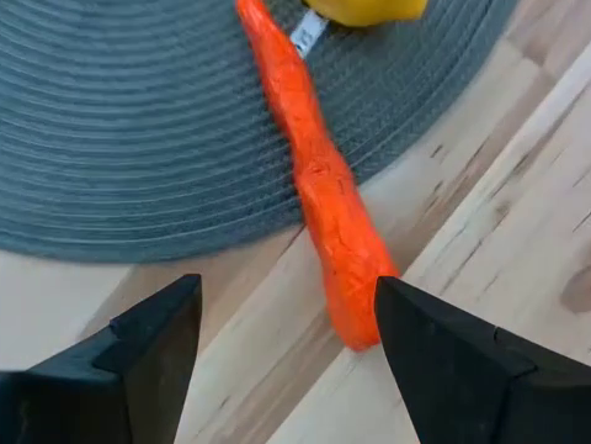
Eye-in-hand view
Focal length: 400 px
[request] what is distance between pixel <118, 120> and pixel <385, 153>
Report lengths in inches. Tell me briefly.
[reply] A straight line from pixel <118, 120> to pixel <385, 153> would be 4.4 in long.
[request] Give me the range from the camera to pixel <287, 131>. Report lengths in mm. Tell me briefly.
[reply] The camera is separated from pixel <287, 131> by 158 mm.
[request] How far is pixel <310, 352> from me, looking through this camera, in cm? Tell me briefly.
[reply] The estimated depth of pixel <310, 352> from the camera is 16.4 cm.
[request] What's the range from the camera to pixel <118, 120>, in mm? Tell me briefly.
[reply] The depth of pixel <118, 120> is 157 mm.
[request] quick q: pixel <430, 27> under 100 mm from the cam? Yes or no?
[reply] No.
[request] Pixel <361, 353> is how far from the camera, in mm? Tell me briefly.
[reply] Looking through the camera, pixel <361, 353> is about 166 mm away.
